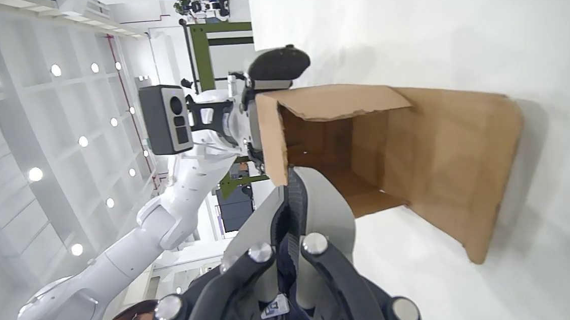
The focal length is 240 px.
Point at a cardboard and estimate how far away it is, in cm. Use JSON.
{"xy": [437, 152], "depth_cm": 13.0}
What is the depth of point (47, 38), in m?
4.172
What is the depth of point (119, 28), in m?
5.431
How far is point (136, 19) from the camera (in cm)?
571.2
